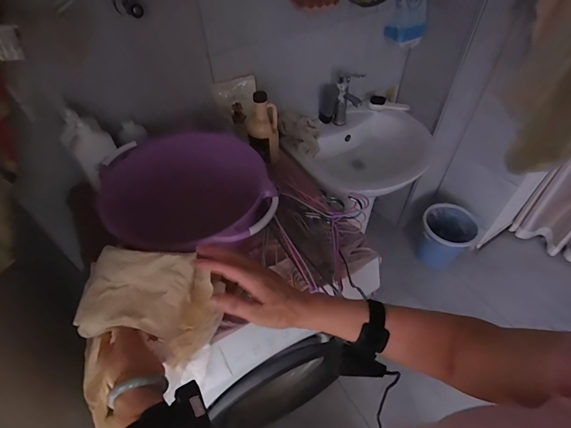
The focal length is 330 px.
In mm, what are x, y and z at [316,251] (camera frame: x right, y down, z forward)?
(72, 87, 759)

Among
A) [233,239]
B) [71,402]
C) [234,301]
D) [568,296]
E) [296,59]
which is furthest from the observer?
[568,296]

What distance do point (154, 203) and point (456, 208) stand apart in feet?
4.71

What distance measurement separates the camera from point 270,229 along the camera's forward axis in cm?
77.3

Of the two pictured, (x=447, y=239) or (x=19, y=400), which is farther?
(x=447, y=239)

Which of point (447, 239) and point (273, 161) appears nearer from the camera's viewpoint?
point (273, 161)

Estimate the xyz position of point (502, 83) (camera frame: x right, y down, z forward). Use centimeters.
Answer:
(78.1, -47.1, 117.8)

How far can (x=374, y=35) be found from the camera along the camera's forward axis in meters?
1.16

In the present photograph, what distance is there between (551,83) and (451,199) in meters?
0.73

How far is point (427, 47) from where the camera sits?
1169mm

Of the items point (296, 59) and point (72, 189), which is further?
point (296, 59)

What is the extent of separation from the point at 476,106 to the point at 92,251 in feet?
4.84

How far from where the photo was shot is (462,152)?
5.162 feet

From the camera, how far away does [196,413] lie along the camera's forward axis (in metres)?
0.41

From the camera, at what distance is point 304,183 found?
0.94 m

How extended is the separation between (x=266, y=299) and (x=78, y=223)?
0.67 m

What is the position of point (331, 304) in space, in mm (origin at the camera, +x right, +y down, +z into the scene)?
(60, 119, 430)

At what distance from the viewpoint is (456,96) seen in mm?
1328

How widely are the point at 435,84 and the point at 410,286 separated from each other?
0.94m

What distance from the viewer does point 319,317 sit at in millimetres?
418

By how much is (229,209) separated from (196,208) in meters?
0.08

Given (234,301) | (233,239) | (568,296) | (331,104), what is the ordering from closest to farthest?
(234,301), (233,239), (331,104), (568,296)

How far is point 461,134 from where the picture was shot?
1.50m
